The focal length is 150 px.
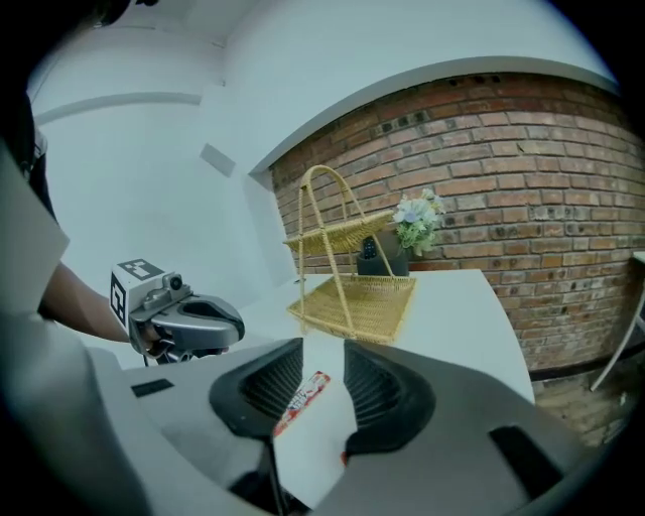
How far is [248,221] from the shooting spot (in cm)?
84.2

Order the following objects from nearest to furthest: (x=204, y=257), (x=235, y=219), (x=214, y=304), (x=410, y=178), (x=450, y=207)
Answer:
(x=214, y=304) < (x=450, y=207) < (x=410, y=178) < (x=204, y=257) < (x=235, y=219)

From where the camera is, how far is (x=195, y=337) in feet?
0.391

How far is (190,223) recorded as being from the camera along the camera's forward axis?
64.6 centimetres

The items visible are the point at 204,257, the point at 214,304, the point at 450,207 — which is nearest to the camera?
the point at 214,304

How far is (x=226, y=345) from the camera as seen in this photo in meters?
0.133

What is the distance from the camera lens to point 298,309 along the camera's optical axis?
14.28 inches

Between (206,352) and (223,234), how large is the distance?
0.771m

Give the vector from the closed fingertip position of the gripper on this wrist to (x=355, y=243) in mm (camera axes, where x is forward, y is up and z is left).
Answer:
(117, 82, -55)

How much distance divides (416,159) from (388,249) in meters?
0.368

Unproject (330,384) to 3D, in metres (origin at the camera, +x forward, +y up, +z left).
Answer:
(0.199, -0.188, -0.011)

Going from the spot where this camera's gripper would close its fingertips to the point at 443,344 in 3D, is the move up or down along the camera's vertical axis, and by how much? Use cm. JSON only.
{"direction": "down", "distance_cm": 8.5}

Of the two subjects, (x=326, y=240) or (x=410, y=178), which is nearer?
(x=326, y=240)

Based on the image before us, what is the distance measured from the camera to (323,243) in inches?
10.06

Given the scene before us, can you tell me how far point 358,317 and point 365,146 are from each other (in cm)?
65.4

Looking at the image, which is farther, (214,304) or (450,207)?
(450,207)

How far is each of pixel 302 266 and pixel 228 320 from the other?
165mm

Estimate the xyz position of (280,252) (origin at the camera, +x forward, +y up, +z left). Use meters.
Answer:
(0.955, 0.067, 0.270)

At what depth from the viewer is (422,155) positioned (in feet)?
1.423

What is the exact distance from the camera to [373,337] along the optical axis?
0.210 m

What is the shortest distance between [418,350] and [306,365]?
0.649ft

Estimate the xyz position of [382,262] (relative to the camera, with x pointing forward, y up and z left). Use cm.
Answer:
(44.1, 0.1, -17.9)

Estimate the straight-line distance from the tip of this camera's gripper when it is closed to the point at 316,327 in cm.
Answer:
26.8

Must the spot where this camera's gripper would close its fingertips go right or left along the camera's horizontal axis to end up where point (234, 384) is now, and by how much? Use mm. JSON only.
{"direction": "left", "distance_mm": 27}

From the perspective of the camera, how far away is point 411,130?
1.363ft

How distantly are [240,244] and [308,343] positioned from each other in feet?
2.444

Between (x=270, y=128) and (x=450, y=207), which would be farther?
(x=270, y=128)
